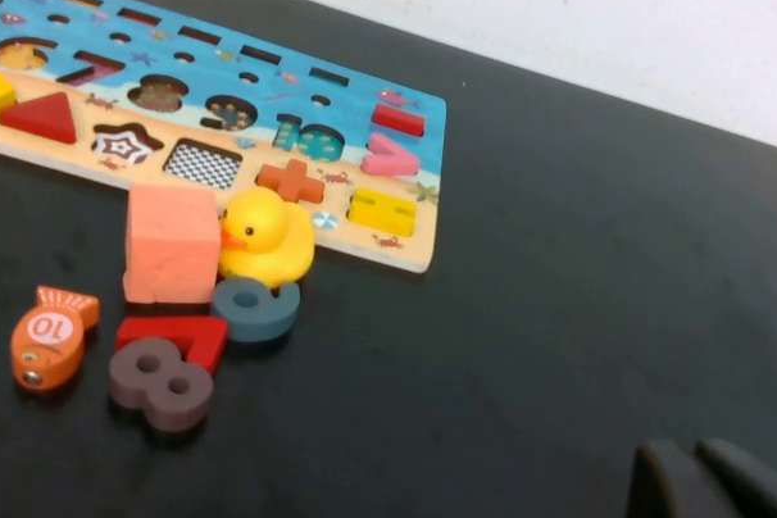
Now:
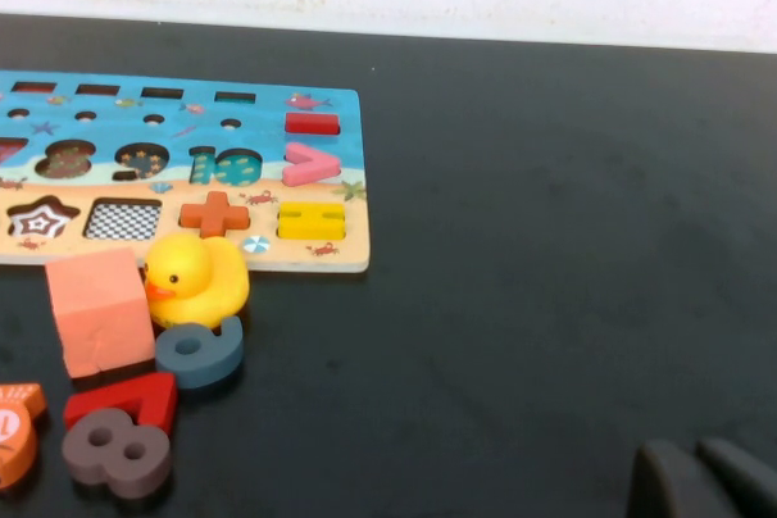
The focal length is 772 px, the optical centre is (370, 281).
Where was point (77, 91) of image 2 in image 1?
[180, 32]
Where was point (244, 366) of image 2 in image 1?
[292, 333]
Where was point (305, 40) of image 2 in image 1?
[404, 40]
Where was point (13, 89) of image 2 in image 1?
[119, 13]
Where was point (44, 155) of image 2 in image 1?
[138, 84]
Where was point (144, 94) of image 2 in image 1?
[243, 51]
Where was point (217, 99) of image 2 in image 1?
[311, 74]
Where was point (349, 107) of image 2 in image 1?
[435, 113]
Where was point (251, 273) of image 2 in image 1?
[316, 247]
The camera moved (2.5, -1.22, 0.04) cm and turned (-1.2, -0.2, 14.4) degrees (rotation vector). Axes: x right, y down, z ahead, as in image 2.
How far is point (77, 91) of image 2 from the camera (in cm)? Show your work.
In image 1: (180, 32)
Lens distortion: small
Without the rotation = (180, 32) rotated by (1.2, 0.2, -14.4) degrees = (123, 70)
Parallax in x = 123 - 77 = 46 px
Pixels from centre = 123 - 370 = -247 px
Depth = (focal length * move right - pixels from centre * move ahead) / parallax = (772 * 2.5 - (-247) * 0.04) / 46 = (1930 - (-9.88)) / 46 = 1939.88 / 46 = 42.2 cm
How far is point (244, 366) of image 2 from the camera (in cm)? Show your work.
In image 1: (292, 333)
Lens distortion: small
Without the rotation = (292, 333) rotated by (1.2, 0.2, -14.4) degrees = (308, 334)
Parallax in x = 308 - 244 = 64 px
Pixels from centre = 308 - 370 = -62 px
Depth = (focal length * move right - pixels from centre * move ahead) / parallax = (772 * 2.5 - (-62) * 0.04) / 64 = (1930 - (-2.48)) / 64 = 1932.48 / 64 = 30.2 cm
